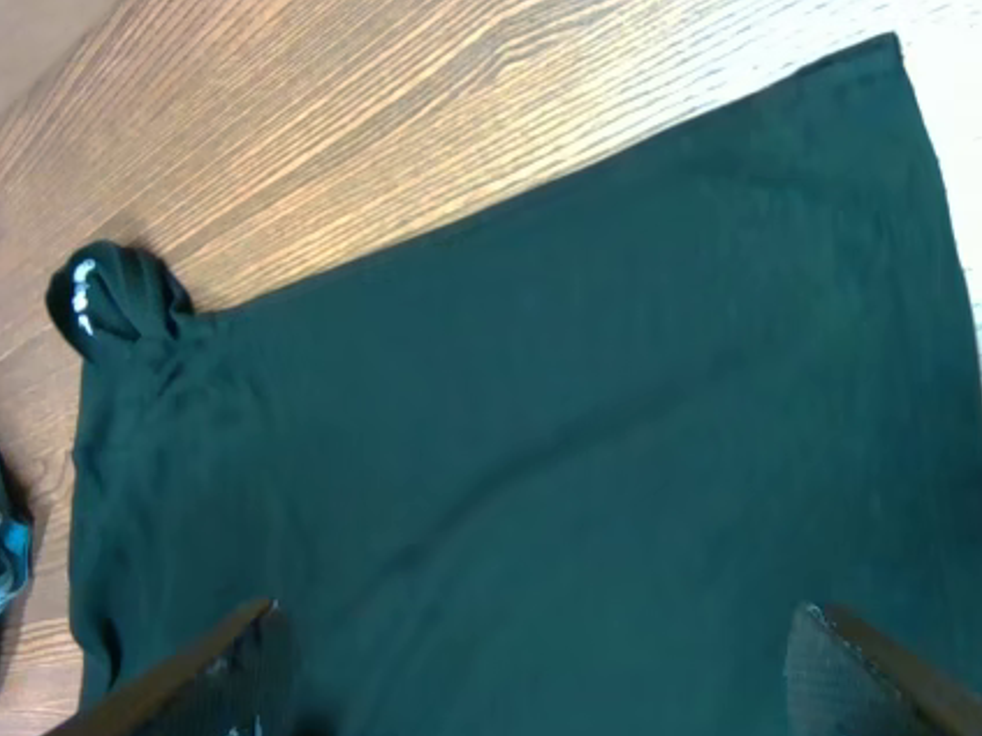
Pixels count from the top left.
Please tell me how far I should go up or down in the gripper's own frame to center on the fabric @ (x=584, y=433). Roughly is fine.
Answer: Down 0.10 m
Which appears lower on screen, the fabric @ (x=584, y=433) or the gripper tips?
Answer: The gripper tips
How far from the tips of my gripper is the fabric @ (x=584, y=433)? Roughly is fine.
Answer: Approximately 0.25 m
